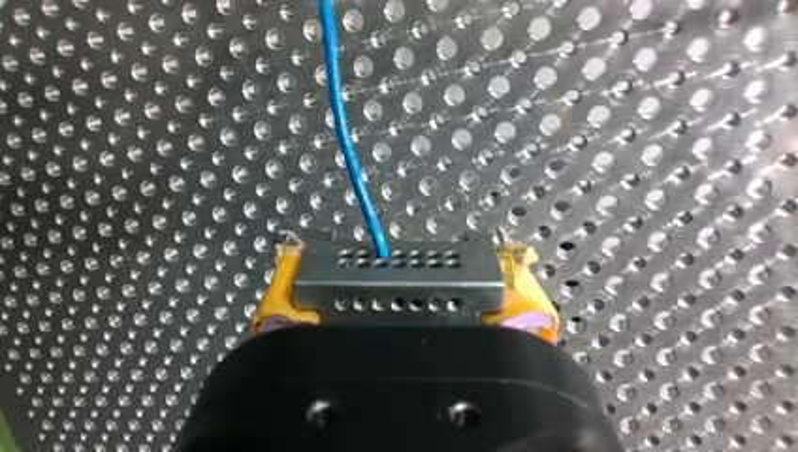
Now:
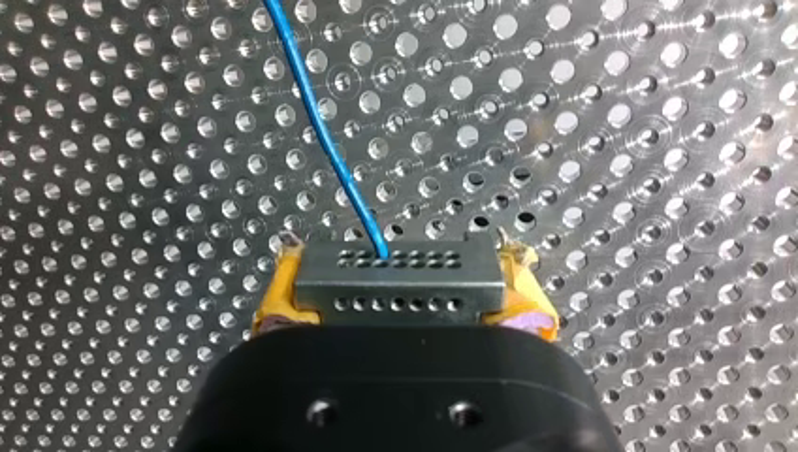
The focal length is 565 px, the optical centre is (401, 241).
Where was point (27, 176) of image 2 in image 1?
[160, 271]
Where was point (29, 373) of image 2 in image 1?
[151, 435]
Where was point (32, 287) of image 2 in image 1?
[160, 363]
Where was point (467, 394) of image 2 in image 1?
on the gripper
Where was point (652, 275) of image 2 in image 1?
[736, 371]
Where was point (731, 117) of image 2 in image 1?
out of view
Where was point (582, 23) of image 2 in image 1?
[675, 160]
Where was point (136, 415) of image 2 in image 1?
out of view
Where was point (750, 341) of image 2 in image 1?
out of view
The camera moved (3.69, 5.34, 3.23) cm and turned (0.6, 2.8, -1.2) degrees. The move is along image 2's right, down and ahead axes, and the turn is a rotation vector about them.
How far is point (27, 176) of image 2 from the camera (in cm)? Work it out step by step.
Same point in image 1: (160, 271)
Lens distortion: small
Without the rotation = (160, 271) rotated by (-0.6, -2.8, 1.2) degrees = (126, 272)
Parallax in x = 126 - 27 = 99 px
Pixels from centre = 126 - 401 = -275 px
Depth = (focal length * move right - pixels from centre * move ahead) / parallax = (565 * 3.69 - (-275) * 3.23) / 99 = (2084.85 - (-888.25)) / 99 = 2973.1 / 99 = 30.0 cm
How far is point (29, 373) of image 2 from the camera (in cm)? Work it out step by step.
Same point in image 1: (151, 435)
Lens distortion: small
Without the rotation = (151, 435) rotated by (-0.6, -2.8, 1.2) degrees = (112, 441)
Parallax in x = 112 - 29 = 83 px
Pixels from centre = 112 - 401 = -289 px
Depth = (focal length * move right - pixels from centre * move ahead) / parallax = (565 * 3.69 - (-289) * 3.23) / 83 = (2084.85 - (-933.47)) / 83 = 3018.32 / 83 = 36.4 cm
